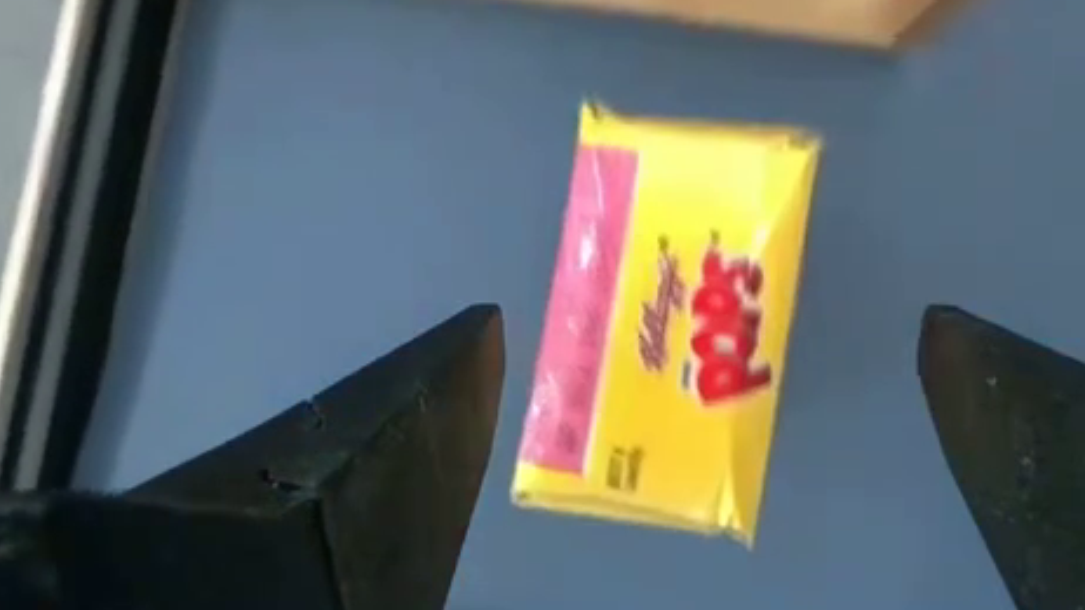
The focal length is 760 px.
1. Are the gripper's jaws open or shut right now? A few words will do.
Open, with fingers spread apart
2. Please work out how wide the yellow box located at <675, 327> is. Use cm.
about 4.0 centimetres
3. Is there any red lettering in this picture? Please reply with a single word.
Yes
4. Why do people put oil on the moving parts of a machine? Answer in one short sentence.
Oil reduces friction so the parts move smoothly and wear out more slowly.
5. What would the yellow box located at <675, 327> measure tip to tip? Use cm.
about 6.6 centimetres
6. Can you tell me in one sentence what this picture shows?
A small yellow and pink package with red lettering lies on a blue surface between two dark gripper fingers, with the edge of a tan object at the top.
